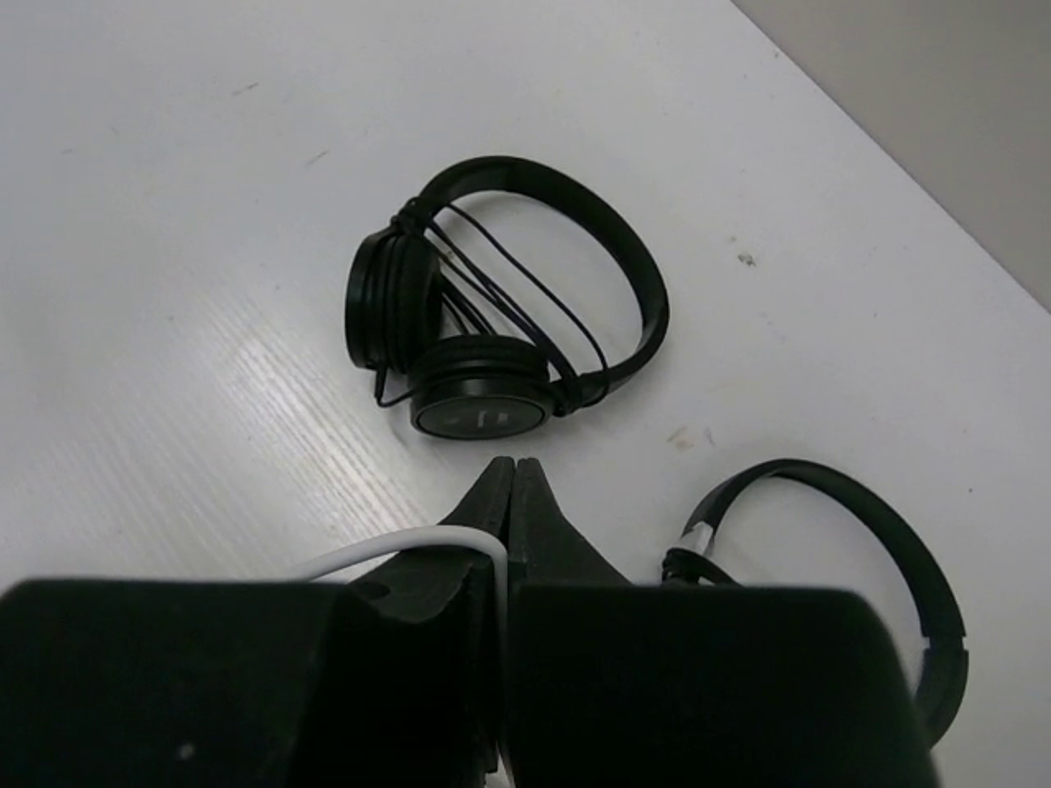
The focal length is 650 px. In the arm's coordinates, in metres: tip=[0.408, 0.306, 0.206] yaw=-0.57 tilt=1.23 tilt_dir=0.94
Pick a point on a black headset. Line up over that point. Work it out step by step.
Black headset: pixel (480, 384)
Where the gripper would land: (475, 555)
Offset right in the picture: about -0.004 m
Offset up in the picture: about 0.065 m
Picture right, in the arm's axes = (cos(yaw), sin(yaw)) = (cos(-0.57), sin(-0.57)) = (0.842, -0.540)
Picture up, in the arm's axes = (-sin(yaw), cos(yaw)) = (0.540, 0.842)
Move = offset right * picture right + offset up * picture up = -0.004 * (0.842, -0.540) + 0.065 * (0.540, 0.842) = (0.032, 0.057) m
Goal = tip + move = (0.408, 0.306) + (0.032, 0.057) = (0.440, 0.363) m
Length of the move = sqrt(0.032^2 + 0.057^2) = 0.065 m
Lined up before moving (within 0.02 m)? 0.065 >= 0.02, so no
